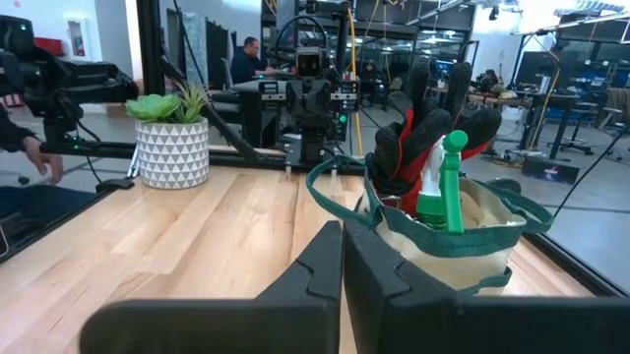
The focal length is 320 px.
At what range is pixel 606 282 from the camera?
1.339 feet

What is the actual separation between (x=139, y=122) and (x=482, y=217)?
22.32 inches

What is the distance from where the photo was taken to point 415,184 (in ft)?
0.960

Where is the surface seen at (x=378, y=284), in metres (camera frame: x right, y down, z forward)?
(0.014, 0.022, 0.067)

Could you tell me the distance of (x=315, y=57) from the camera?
568mm

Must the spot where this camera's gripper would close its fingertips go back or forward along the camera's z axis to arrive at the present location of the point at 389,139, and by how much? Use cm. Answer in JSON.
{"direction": "forward", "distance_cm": 17.0}

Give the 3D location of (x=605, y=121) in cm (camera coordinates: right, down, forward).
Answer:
(472.5, -92.5, 510.4)

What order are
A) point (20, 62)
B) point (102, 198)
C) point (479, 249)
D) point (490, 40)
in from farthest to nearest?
point (490, 40)
point (20, 62)
point (102, 198)
point (479, 249)

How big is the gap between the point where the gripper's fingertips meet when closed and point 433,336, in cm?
6.4

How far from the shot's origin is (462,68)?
0.277 m

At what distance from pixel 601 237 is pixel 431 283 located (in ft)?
10.869

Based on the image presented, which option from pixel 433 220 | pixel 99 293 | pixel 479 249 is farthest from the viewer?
pixel 99 293

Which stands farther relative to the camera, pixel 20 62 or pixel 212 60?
pixel 212 60

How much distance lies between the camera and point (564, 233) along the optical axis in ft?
8.217

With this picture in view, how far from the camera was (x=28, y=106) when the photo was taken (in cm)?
69.2

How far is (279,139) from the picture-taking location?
1.283m

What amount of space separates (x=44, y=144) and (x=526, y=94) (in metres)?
4.835

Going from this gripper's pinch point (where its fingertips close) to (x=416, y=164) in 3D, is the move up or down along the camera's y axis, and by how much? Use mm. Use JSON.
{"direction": "up", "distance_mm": 31}

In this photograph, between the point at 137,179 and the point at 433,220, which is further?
the point at 137,179

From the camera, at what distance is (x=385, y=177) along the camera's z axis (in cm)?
29.9

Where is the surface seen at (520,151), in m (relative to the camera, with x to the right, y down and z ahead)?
(2.778, -0.360, 4.252)

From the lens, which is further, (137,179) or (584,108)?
(584,108)

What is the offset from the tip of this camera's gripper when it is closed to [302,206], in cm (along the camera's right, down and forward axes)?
(-3.0, 3.3, 47.7)

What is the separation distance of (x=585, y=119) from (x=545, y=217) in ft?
21.632

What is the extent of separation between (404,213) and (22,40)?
2.665ft

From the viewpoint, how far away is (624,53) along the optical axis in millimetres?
4643

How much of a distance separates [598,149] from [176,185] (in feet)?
21.175
